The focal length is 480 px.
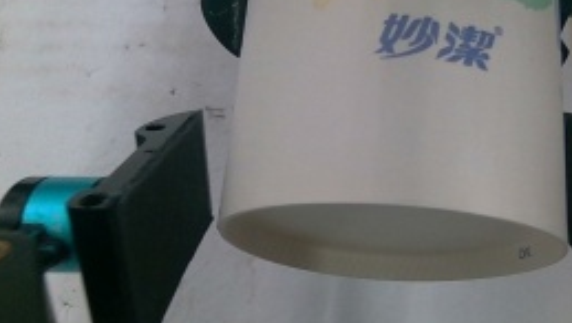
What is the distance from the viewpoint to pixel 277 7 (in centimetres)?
6.6

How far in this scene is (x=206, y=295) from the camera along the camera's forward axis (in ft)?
0.62

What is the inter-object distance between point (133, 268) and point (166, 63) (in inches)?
6.22

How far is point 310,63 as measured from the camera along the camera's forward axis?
2.35 inches

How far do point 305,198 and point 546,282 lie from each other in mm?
169

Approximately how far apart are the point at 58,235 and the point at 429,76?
0.06m

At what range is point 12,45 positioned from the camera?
22.1 centimetres

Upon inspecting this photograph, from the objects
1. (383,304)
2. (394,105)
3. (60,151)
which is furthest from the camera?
(60,151)

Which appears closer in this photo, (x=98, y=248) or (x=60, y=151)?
(x=98, y=248)

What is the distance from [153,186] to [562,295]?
174 millimetres

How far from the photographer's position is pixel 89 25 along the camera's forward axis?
222 millimetres

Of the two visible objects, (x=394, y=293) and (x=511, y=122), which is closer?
(x=511, y=122)

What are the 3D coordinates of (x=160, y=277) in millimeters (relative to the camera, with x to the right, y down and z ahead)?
(-20, 19, 81)

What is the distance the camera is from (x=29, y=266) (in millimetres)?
65

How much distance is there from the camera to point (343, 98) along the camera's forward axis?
0.06 meters

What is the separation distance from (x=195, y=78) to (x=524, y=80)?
172mm

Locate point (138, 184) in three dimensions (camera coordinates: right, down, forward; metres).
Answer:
(-0.022, 0.003, 0.075)

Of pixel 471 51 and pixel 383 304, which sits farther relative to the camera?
pixel 383 304

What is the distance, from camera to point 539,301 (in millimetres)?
182

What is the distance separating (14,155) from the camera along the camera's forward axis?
20.7 cm

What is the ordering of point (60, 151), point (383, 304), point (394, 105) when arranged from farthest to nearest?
1. point (60, 151)
2. point (383, 304)
3. point (394, 105)

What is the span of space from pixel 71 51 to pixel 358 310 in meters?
0.16

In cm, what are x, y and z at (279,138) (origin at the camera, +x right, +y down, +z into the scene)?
(-0.1, -0.3, 6.1)
